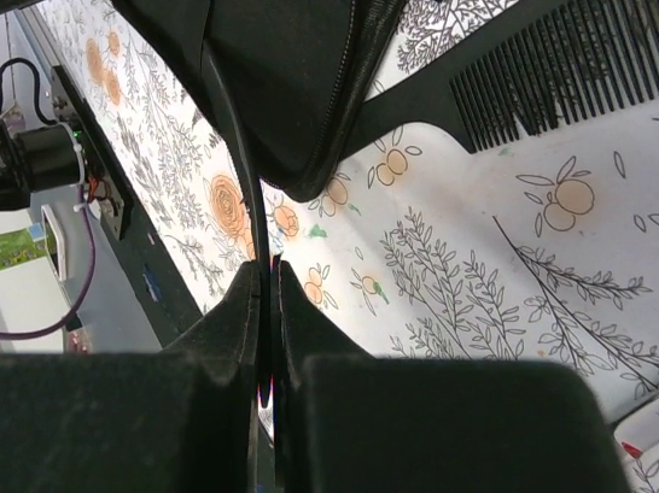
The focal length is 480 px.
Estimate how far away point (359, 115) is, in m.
0.181
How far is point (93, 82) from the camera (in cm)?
42.5
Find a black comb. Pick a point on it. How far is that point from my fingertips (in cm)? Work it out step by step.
Where the fingertips would meet: pixel (268, 270), depth ≈ 14.9 cm
Black comb: pixel (566, 58), depth ≈ 12.0 cm
Ahead = object depth - fingertip depth = 12.0 - 14.9 = -2.9 cm
Right of the fingertips ≈ 7.7 cm
Down from the fingertips ≈ -5.8 cm
Total distance = √(ahead² + right² + down²) = √((-2.9)² + 7.7² + (-5.8)²) = 10.1 cm
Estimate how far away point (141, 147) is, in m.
0.373
